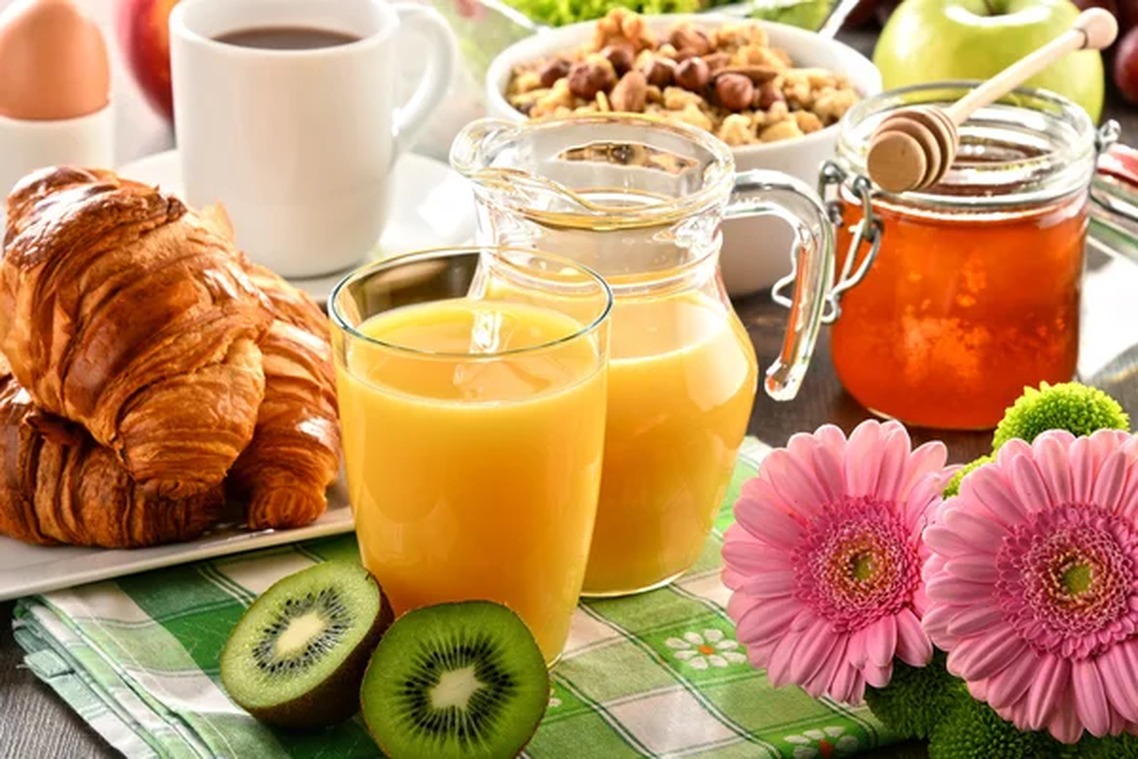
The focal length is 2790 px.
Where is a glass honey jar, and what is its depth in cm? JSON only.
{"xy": [962, 260], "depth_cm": 96.1}
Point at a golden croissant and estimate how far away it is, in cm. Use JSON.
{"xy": [287, 408], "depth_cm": 90.8}
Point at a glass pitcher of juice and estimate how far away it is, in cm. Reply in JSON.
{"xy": [657, 310], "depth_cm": 86.0}
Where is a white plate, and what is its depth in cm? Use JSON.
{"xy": [410, 207], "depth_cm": 116.4}
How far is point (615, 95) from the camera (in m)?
1.084
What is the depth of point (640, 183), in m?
0.891
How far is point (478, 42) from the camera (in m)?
1.201
